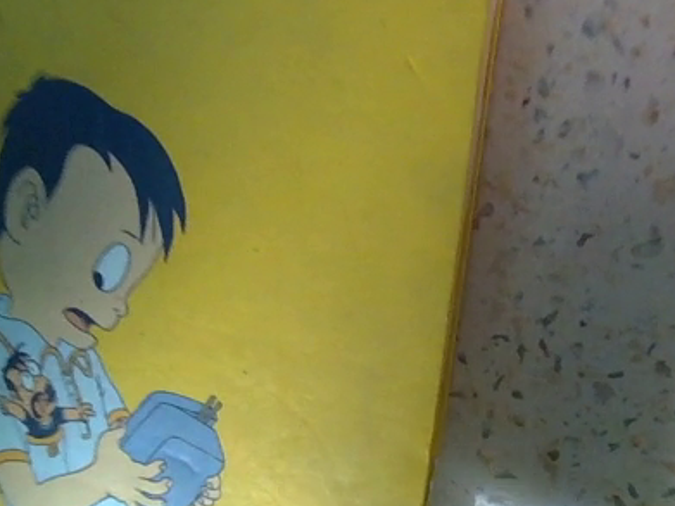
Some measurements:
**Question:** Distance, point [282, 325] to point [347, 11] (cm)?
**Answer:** 5.2

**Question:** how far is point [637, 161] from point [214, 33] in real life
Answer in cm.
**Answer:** 7.3

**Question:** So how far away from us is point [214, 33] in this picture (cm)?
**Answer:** 12.1

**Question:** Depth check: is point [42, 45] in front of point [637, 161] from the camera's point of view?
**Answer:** no

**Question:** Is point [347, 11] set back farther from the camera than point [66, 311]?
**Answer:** no

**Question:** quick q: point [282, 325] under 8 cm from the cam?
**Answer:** no

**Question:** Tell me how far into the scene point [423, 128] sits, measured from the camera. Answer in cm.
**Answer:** 10.4

